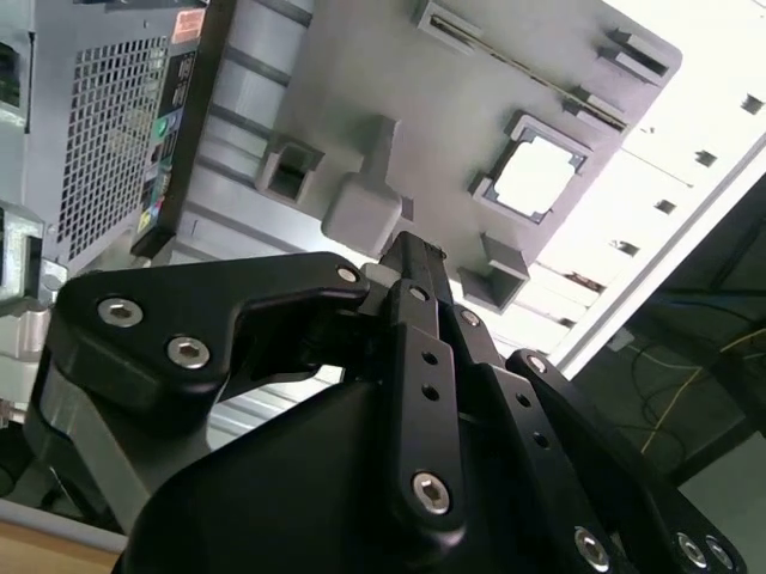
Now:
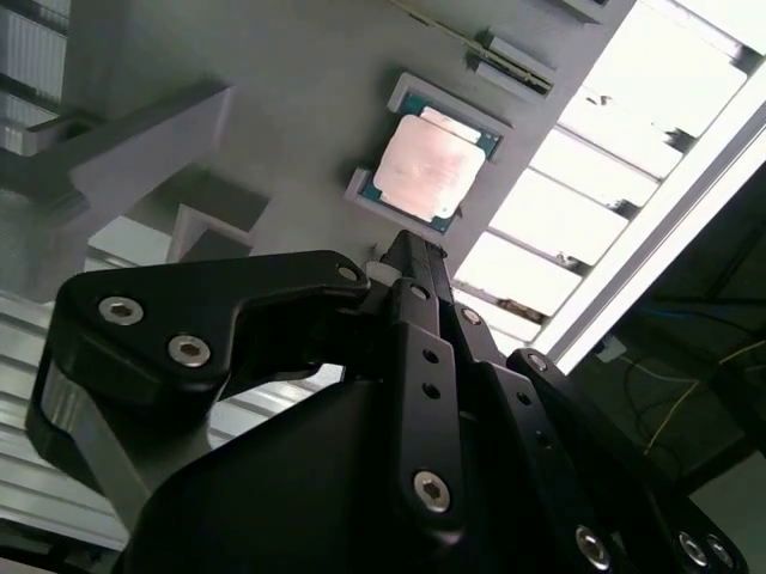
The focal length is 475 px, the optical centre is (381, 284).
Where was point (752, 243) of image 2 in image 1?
[751, 239]
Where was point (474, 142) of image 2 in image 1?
[568, 161]
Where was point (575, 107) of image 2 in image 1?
[633, 136]
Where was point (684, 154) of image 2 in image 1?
[707, 168]
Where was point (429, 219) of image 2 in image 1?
[529, 214]
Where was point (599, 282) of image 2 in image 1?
[643, 260]
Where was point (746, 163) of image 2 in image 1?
[751, 174]
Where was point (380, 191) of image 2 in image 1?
[497, 194]
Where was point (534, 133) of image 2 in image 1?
[605, 154]
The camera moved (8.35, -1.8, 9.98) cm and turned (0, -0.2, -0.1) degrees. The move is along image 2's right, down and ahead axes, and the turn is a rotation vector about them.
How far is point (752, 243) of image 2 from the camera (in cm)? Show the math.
In image 1: (751, 239)
Lens distortion: small
Corrected for the turn = (751, 239) rotated by (0, 0.2, 0.1) degrees = (754, 240)
Disparity in y = 240 − 243 = -3 px, too small to triangulate
Depth ≈ 107.8 cm
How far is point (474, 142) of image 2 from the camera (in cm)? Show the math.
In image 1: (568, 161)
Lens distortion: small
Corrected for the turn = (568, 161) rotated by (0, 0.2, 0.1) degrees = (570, 161)
Disparity in x = 570 − 474 = 96 px
Pixels from centre = 570 − 381 = 189 px
Depth = (focal length × move right − pixels from centre × move ahead) ÷ disparity = (475 × 8.35 − 189 × 9.98) ÷ 96 = (3966.25 − 1886.22) ÷ 96 = 2080.03 ÷ 96 = 21.7 cm
